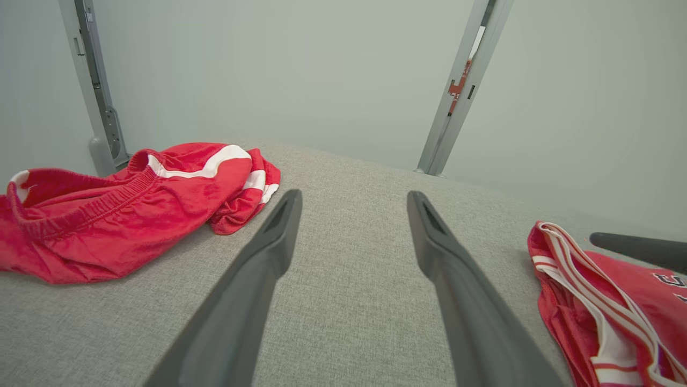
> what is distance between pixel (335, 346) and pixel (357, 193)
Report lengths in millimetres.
199 millimeters
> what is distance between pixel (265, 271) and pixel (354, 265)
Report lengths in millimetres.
186 millimeters
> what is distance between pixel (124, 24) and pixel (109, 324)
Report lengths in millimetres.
856 millimeters
